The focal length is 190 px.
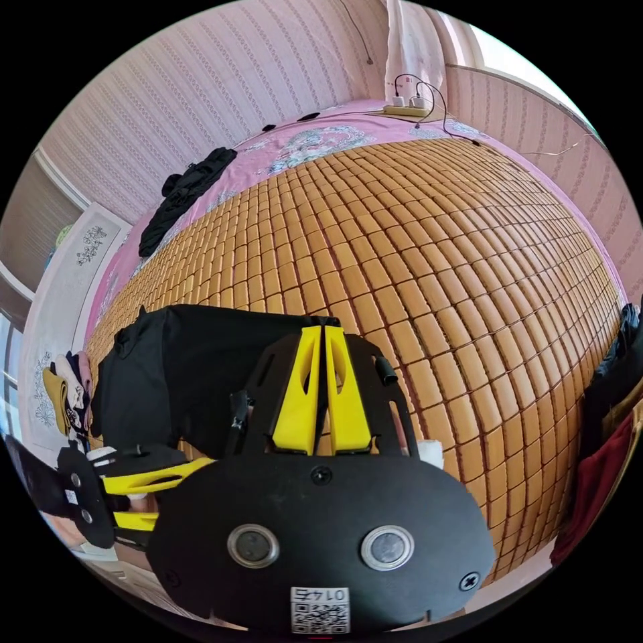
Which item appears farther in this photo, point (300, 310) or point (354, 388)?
point (300, 310)

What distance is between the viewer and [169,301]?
10.76 inches

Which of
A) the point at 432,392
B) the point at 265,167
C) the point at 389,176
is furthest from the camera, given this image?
the point at 265,167

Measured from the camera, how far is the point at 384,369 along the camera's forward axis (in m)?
0.08

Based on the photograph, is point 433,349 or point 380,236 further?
point 380,236

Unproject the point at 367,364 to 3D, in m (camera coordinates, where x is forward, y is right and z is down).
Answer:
(0.087, 0.023, 0.017)

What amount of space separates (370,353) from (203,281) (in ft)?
0.88

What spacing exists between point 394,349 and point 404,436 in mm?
93

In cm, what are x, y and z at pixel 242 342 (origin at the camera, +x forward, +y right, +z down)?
(18.7, -8.1, 1.5)

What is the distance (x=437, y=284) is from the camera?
0.15 m

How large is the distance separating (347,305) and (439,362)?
0.305 ft

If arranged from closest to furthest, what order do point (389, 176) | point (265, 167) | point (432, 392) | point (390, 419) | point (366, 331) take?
1. point (390, 419)
2. point (432, 392)
3. point (366, 331)
4. point (389, 176)
5. point (265, 167)

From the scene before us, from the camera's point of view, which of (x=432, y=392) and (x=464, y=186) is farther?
(x=464, y=186)

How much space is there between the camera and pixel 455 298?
0.14 metres

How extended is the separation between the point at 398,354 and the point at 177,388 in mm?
260

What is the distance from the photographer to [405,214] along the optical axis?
188 mm

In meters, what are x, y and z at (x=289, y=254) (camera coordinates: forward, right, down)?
(0.215, -0.036, -0.088)

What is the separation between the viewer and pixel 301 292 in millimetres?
193

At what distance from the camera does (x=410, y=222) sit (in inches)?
7.15

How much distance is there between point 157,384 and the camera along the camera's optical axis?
21.5 cm

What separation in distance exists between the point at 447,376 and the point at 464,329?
0.04 meters

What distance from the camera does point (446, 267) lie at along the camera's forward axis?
0.503 feet

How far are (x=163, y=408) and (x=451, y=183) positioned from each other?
20.87 inches
